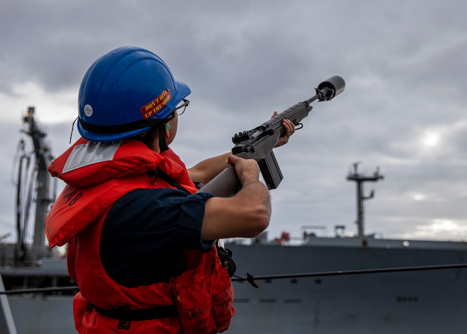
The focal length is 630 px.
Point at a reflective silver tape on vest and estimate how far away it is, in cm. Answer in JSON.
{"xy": [90, 154], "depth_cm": 161.3}
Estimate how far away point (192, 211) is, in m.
1.524
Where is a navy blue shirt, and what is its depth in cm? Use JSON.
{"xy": [152, 235], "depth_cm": 153.4}
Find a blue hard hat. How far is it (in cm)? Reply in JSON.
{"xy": [126, 95], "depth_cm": 166.6}
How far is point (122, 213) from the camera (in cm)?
153.9
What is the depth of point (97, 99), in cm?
166.6
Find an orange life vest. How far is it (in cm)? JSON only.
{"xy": [84, 244], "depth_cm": 158.6}
